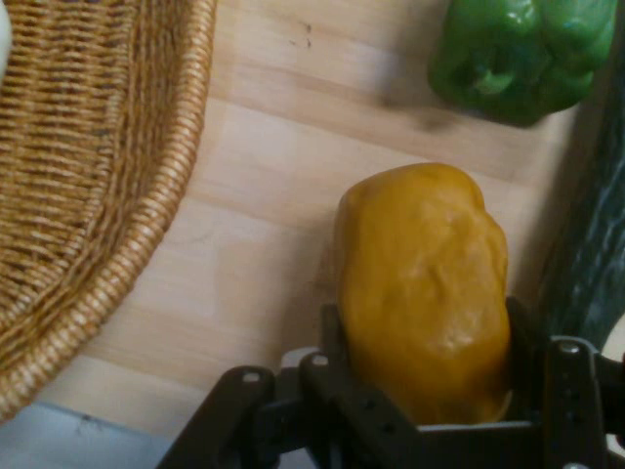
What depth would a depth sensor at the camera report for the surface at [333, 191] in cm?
25.2 cm

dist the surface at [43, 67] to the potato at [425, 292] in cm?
19.6 cm

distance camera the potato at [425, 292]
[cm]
15.6 cm

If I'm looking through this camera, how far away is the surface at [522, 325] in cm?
15.8 cm

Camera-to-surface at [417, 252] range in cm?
15.9 cm

